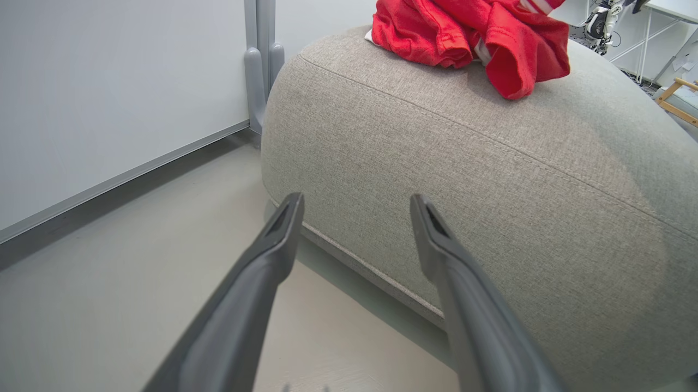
What depth would a depth sensor at the camera report for the plain garment seen at (419, 32)? Answer in a sentence. -> It's about 27.0 cm away.
Which is closest to the camera between the seat seen at (490, 190) and the grey post seen at (259, 65)? Answer in a sentence. -> The seat is nearer.
Which lies at the greater depth: point (375, 296) or point (620, 302)? Answer in a sentence. -> Point (375, 296) lies farther out.
is point (178, 209) nearer to camera compared to point (376, 89) -> no
Let me know whether point (560, 27) is farther from the camera than 12 cm. -> yes
Is point (477, 208) more than 40 cm from where the picture was taken? -> no
How far is point (121, 56) from where the picture was taken? Tell me briefly. -> 36.1 cm from the camera.
